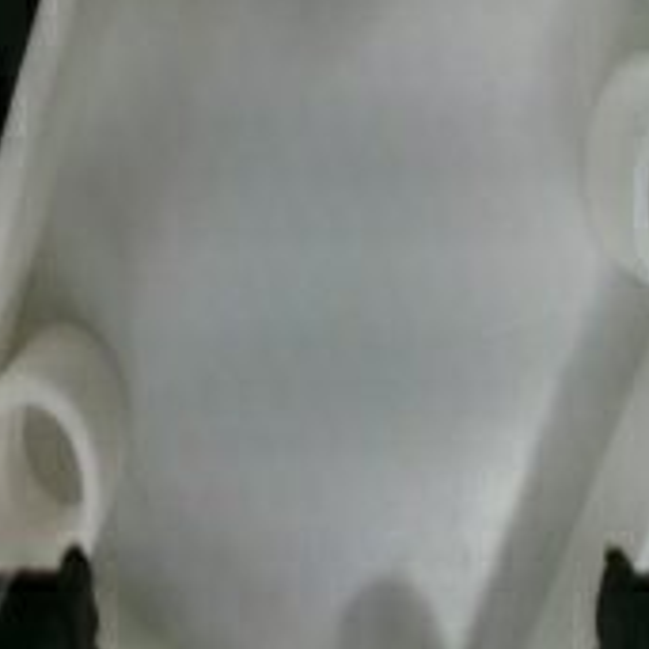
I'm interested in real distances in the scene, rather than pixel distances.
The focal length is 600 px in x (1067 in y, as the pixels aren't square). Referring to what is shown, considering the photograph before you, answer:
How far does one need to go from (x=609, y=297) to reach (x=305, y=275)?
8.6cm

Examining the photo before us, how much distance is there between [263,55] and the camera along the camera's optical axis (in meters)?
0.157

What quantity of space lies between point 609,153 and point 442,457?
6.4cm

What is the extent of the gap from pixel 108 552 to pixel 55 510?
0.055 ft

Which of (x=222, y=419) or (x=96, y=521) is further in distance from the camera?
(x=222, y=419)

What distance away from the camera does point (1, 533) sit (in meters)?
0.145

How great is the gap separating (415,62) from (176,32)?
6.4cm

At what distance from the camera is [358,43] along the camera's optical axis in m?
0.159

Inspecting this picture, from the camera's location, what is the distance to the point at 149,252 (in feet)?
0.531

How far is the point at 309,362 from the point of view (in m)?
0.170

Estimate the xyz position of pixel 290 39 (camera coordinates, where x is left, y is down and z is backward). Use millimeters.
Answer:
(9, -43, -157)

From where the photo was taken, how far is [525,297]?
0.172 m

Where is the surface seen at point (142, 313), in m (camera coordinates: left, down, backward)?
(0.050, -0.002, -0.164)

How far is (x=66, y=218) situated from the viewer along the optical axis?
159 millimetres

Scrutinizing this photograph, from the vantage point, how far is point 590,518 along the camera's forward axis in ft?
0.579

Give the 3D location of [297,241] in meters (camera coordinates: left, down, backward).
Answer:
(0.007, -0.013, -0.165)

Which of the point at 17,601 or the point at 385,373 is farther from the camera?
the point at 385,373

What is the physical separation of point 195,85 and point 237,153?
0.015 m

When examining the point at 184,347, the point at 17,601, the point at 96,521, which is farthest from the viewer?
the point at 184,347

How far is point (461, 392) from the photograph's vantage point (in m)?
0.174

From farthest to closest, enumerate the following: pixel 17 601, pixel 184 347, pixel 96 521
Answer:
1. pixel 184 347
2. pixel 96 521
3. pixel 17 601

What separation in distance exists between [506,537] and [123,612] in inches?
4.42
